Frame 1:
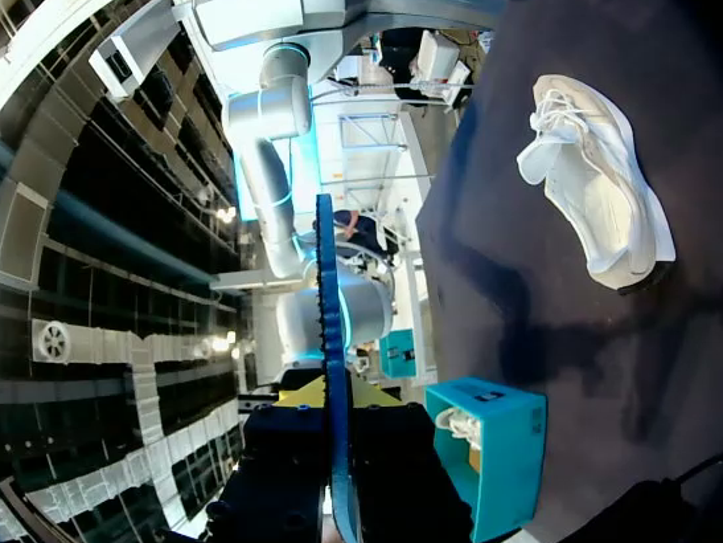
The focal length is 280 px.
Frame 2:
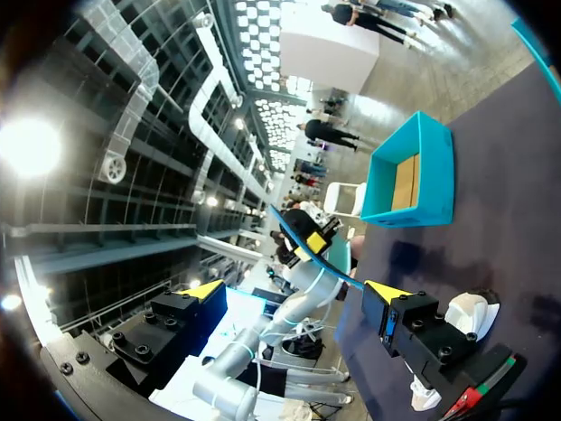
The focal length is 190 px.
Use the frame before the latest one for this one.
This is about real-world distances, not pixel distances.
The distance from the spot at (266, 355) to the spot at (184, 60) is 23.6 ft.
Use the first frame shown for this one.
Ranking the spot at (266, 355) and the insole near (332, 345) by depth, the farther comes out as the spot at (266, 355).
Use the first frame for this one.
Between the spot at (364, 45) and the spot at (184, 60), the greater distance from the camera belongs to the spot at (184, 60).
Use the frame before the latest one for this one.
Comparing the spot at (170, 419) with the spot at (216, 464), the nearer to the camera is the spot at (170, 419).
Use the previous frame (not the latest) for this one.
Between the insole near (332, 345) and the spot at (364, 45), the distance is 9.9 ft.
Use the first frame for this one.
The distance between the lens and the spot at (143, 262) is 11.9 ft.
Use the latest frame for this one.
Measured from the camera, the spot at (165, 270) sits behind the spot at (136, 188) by 5.5 ft.
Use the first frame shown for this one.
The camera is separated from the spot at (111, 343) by 8.6 ft.
